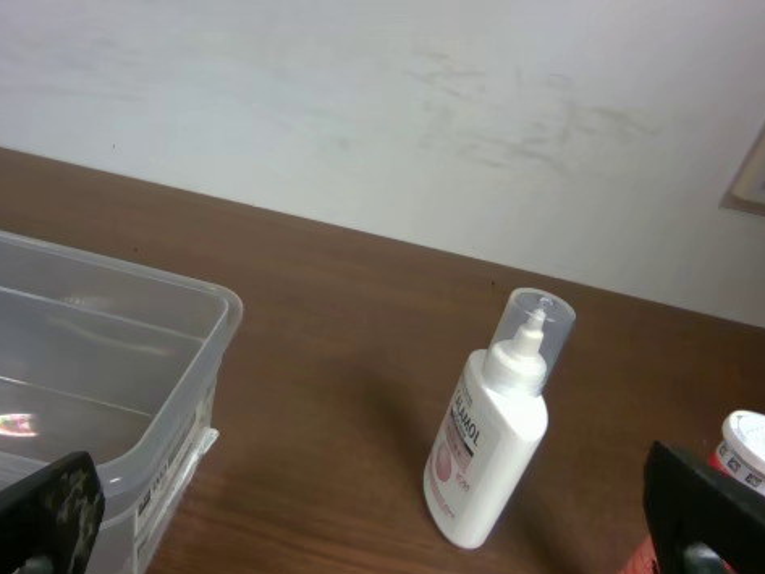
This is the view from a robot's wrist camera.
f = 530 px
Could you work out how the container at (29, 348) must move to reach the bottle at (494, 422), in terms of the camera's left/right, up/down and forward/back?
Right 9.9 inches, then down 1.1 inches, then back 2.3 inches.
Is the gripper opening of 3.2 inches too narrow to fit around the bottle? Reply YES or NO.
NO.
